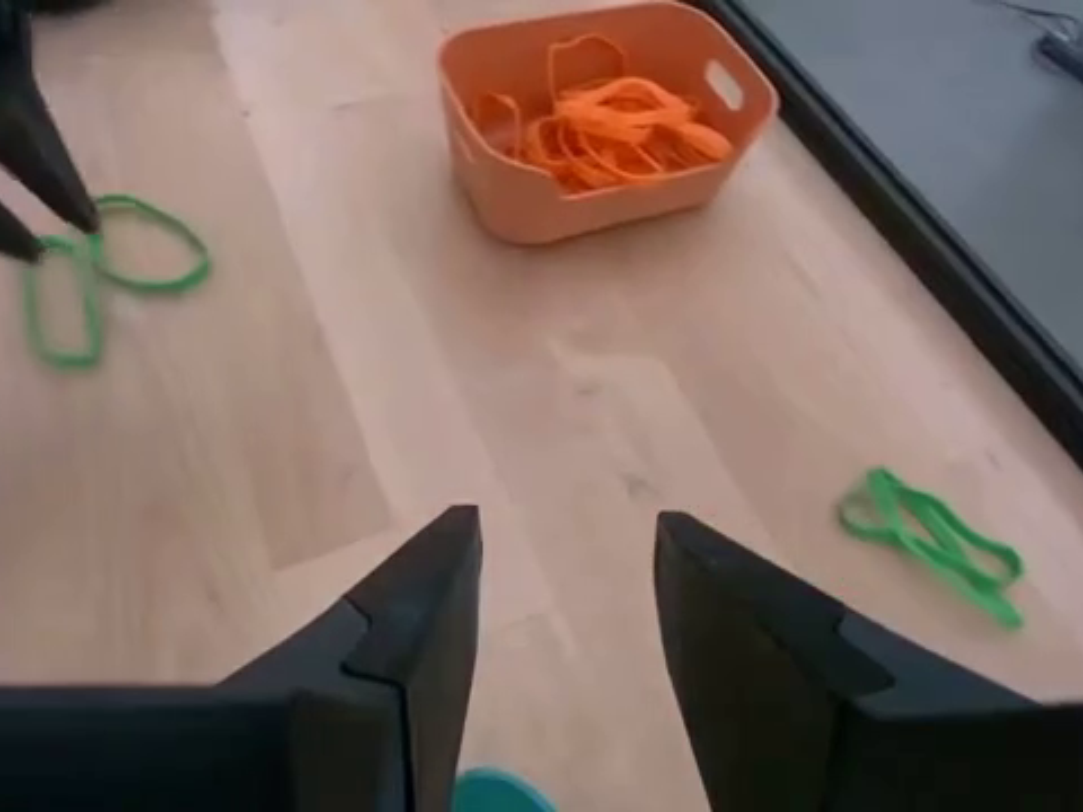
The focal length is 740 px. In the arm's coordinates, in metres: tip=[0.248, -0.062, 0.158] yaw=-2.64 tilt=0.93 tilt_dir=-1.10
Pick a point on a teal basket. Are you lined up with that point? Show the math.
Teal basket: at (488, 779)
Spot straight below the gripper: (511, 727)
Offset right in the image ~ -0.010 m
Offset up in the image ~ -0.022 m
Image right, in the arm's axes = (cos(yaw), sin(yaw)) = (cos(-2.64), sin(-2.64)) = (-0.877, -0.481)
Image up, in the arm's axes = (-sin(yaw), cos(yaw)) = (0.481, -0.877)
Move = offset right * image right + offset up * image up = -0.010 * (-0.877, -0.481) + (-0.022) * (0.481, -0.877) = (-0.002, 0.024) m
Goal = tip + move = (0.248, -0.062) + (-0.002, 0.024) = (0.246, -0.038) m
Distance to move = sqrt((-0.002)**2 + 0.024**2) = 0.024 m
Lined up (within 0.02 m)? 0.024 >= 0.02, so no
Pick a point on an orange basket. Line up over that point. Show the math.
Orange basket: at (678, 46)
Spot straight below the gripper: (511, 727)
Offset right in the image ~ 0.085 m
Offset up in the image ~ 0.330 m
Image right, in the arm's axes = (cos(yaw), sin(yaw)) = (cos(-2.64), sin(-2.64)) = (-0.877, -0.481)
Image up, in the arm's axes = (-sin(yaw), cos(yaw)) = (0.481, -0.877)
Move = offset right * image right + offset up * image up = 0.085 * (-0.877, -0.481) + 0.330 * (0.481, -0.877) = (0.084, -0.330) m
Goal = tip + move = (0.248, -0.062) + (0.084, -0.330) = (0.332, -0.392) m
Distance to move = sqrt(0.084**2 + (-0.330)**2) = 0.341 m
Lined up to begin with (within 0.02 m)? 0.341 >= 0.02, so no
